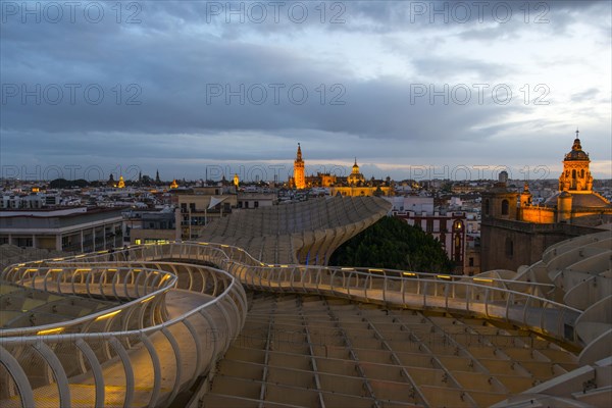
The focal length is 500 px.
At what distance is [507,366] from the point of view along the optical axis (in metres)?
8.02

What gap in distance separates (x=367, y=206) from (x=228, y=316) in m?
24.8

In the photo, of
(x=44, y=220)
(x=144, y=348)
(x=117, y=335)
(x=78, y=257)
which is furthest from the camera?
(x=44, y=220)

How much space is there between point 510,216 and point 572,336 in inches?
1664

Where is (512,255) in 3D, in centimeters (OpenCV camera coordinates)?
(1788, 446, 4328)

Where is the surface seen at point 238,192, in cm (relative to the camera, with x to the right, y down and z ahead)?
(-893, -154, 6581)

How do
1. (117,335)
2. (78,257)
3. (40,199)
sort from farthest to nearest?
(40,199), (78,257), (117,335)

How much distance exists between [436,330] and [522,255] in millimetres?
35397

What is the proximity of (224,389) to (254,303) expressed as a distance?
8467 millimetres

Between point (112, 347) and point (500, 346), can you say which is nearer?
point (112, 347)

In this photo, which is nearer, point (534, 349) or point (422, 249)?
point (534, 349)

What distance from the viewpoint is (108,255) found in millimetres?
19812

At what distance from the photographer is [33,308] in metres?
8.43

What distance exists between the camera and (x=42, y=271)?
15094 mm

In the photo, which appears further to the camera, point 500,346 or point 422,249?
point 422,249

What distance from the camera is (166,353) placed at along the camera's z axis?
20.7ft

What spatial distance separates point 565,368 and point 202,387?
5685 mm

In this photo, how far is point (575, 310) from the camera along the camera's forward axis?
28.1 feet

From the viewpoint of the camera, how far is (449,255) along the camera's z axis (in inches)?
1951

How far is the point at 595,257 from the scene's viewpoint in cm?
987

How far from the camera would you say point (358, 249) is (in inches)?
1188

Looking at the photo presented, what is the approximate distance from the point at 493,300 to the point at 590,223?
40.5 meters

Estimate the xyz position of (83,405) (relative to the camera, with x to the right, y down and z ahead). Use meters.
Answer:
(-2.06, 1.86, 4.62)
